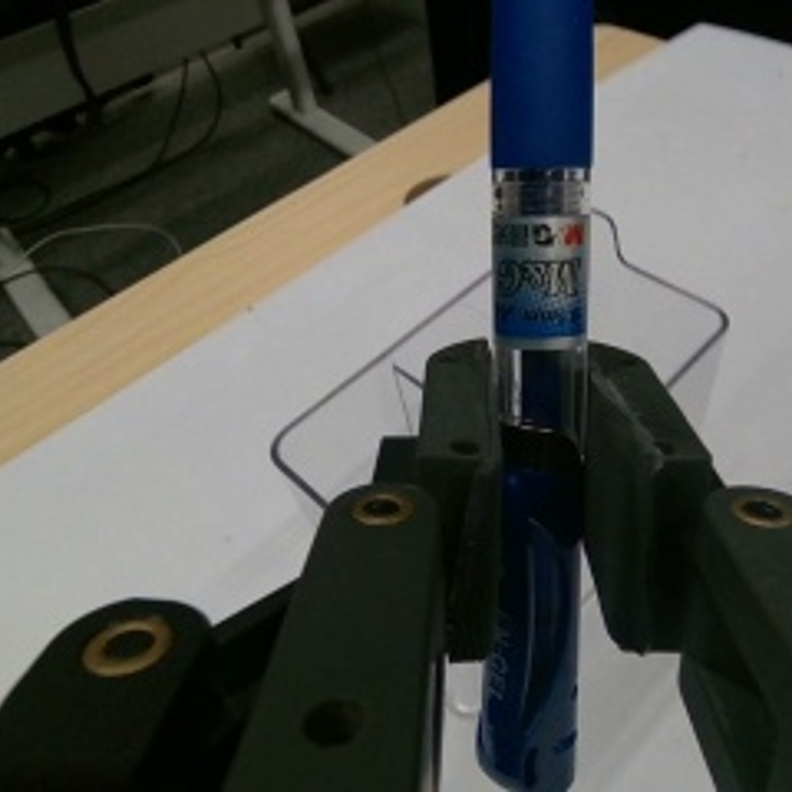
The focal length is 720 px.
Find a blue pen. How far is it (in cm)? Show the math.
Pixel: (513, 727)
Endpoints: (499, 393), (581, 394)
Span in the image = √((581 - 499)² + (394 - 393)²) = 82 px
True span ≈ 1.1 cm
Distance = focal length · true span / span in the image = 720 · 1.1 / 82 = 9.7 cm
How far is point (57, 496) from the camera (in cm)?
30.5
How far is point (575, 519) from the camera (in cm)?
9.7
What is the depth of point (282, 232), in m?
0.442
